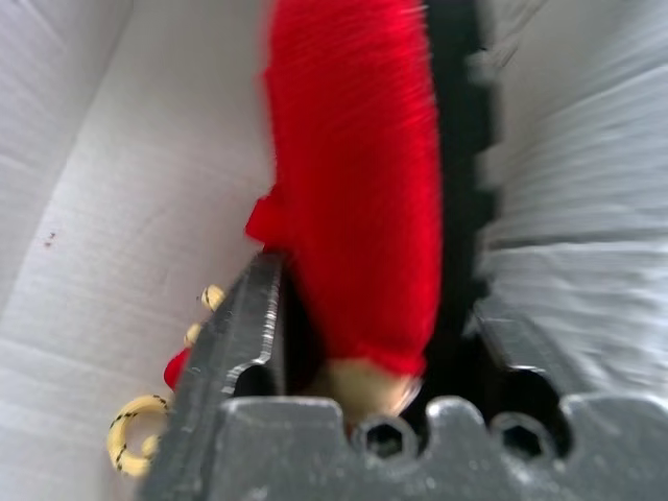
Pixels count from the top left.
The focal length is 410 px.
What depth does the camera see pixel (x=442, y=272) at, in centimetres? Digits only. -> 6.5
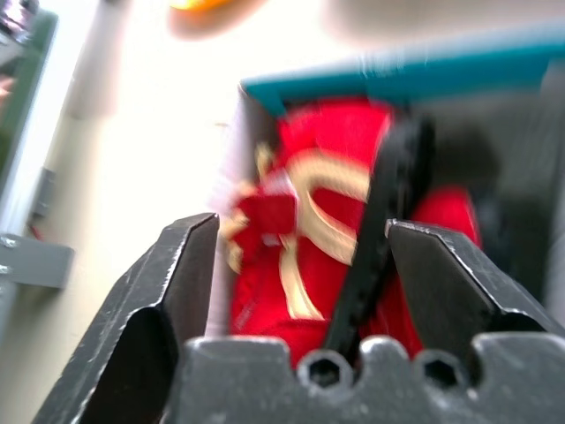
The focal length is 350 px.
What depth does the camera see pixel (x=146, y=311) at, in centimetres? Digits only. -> 6.0
